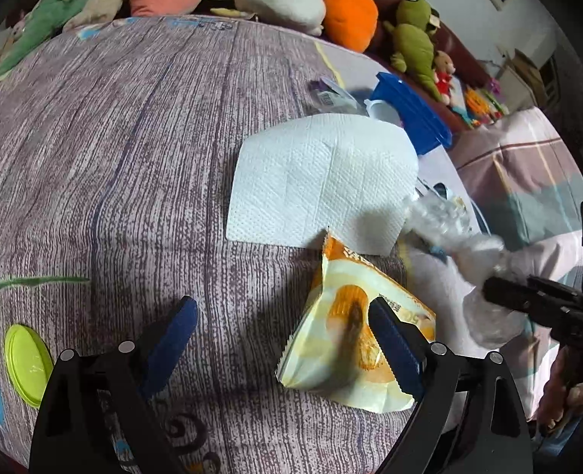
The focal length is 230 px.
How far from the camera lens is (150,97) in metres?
0.174

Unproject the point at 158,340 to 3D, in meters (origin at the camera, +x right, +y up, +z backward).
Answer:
(-0.048, -0.038, -0.069)

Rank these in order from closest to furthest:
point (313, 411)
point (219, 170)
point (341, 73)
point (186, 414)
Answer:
point (186, 414) → point (313, 411) → point (219, 170) → point (341, 73)

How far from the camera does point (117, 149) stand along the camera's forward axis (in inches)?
5.59

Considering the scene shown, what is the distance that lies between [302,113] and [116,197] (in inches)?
8.13

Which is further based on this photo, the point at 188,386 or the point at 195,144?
the point at 195,144

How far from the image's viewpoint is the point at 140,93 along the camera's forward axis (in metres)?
0.171

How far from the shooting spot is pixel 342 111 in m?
0.215

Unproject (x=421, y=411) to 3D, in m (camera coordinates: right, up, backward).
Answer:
(0.036, -0.047, -0.043)

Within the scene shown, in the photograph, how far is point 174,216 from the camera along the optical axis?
0.135 metres

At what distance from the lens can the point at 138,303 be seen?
0.361ft

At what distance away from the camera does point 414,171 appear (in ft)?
0.526

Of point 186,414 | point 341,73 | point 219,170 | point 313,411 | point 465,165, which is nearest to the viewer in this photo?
point 186,414

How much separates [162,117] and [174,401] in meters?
0.223

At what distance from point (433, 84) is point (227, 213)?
1063 mm

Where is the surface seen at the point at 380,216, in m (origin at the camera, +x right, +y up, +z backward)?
(0.068, 0.015, -0.167)

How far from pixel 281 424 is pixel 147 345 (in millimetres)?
96

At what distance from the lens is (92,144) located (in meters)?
0.133

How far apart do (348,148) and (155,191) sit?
140mm

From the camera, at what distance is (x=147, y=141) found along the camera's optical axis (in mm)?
155

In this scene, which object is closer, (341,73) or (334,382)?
(334,382)

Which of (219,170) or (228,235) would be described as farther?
(219,170)
